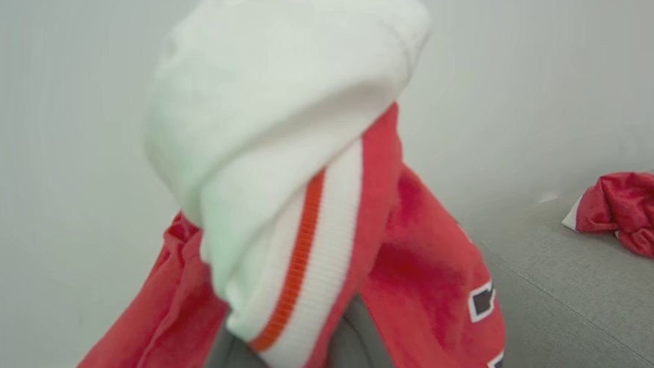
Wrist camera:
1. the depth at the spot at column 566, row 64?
Somewhere near 91.0 cm.
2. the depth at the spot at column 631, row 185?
Somewhere near 52.7 cm.
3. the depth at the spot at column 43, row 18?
Somewhere near 43.5 cm.
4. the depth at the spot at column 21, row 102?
Somewhere near 45.0 cm.
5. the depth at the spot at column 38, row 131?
Somewhere near 47.1 cm.
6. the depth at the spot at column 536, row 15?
Somewhere near 81.2 cm.
